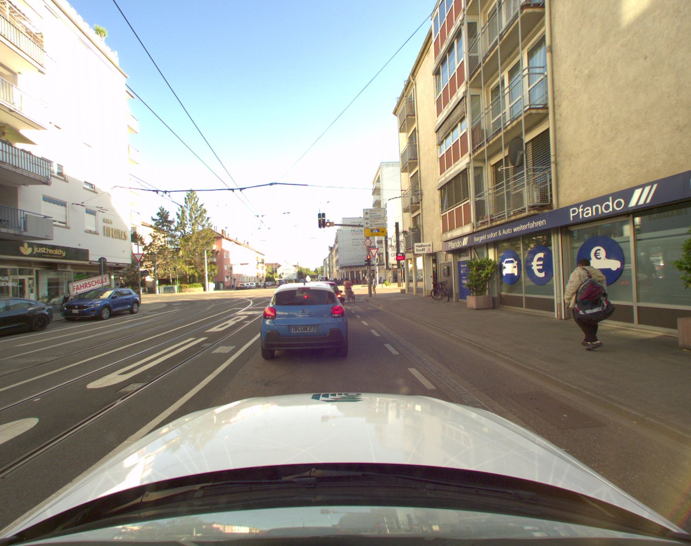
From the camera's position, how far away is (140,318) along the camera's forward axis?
1417 centimetres

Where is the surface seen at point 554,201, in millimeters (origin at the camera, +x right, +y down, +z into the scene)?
(5625, -1902, 8511)

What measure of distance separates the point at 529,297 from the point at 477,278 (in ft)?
6.31

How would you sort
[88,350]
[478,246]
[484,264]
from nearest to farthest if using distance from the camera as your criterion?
[88,350]
[484,264]
[478,246]

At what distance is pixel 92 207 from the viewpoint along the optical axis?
19593mm

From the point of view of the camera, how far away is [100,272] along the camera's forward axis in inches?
869

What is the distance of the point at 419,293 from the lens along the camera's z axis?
20462 millimetres

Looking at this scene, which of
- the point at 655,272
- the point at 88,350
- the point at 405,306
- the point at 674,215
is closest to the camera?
the point at 655,272

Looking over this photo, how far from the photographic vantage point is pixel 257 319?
39.5 feet

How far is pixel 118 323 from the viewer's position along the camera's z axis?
12817 millimetres

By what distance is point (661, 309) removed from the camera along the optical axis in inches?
245

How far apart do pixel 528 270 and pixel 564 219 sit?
2547 millimetres

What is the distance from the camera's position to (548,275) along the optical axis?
912cm

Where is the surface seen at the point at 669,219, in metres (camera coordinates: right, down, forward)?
(8.61, -1.40, 8.54)

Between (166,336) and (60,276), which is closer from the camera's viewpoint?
(166,336)

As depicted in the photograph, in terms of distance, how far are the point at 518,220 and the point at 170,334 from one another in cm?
1108

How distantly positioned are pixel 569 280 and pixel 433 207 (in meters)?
12.5

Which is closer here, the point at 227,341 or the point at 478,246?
the point at 227,341

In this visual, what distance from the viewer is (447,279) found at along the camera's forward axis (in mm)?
16267

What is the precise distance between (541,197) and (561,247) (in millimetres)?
1546

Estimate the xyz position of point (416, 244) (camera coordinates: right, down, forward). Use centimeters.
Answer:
(414, -160, 1806)

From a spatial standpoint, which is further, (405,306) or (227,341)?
(405,306)

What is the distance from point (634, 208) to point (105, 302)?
19.7 metres
